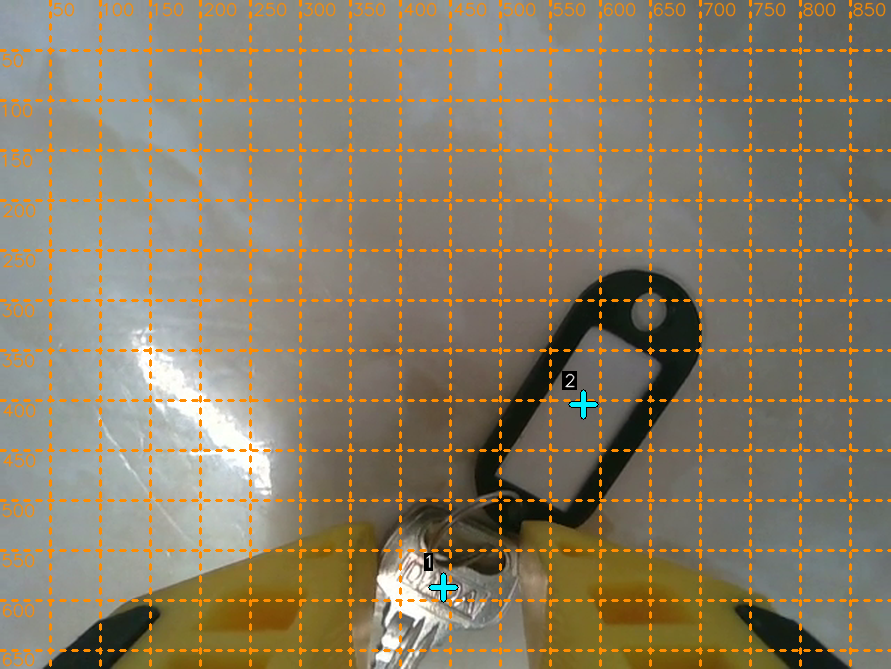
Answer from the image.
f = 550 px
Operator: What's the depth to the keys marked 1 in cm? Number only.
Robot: 9.8
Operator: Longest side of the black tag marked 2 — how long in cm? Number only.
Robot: 4.4
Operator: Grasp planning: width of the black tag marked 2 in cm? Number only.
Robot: 2.2
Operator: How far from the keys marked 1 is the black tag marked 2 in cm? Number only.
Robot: 4.2
